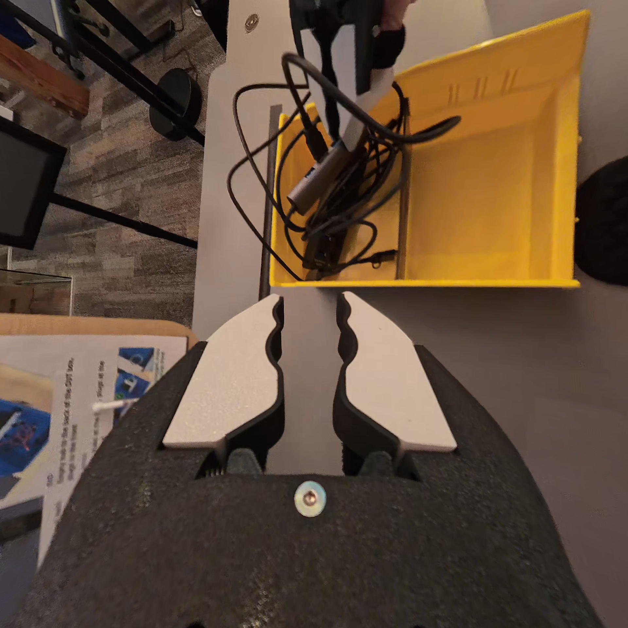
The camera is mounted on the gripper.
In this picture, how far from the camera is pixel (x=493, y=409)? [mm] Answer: 301 millimetres
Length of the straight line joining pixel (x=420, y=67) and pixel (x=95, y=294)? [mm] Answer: 2468 millimetres
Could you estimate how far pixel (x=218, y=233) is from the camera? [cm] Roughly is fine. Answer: 50 centimetres
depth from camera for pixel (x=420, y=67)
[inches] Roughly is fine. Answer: 10 inches
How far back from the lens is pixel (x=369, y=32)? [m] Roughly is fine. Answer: 0.18 metres
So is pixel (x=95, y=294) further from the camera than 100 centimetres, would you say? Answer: yes
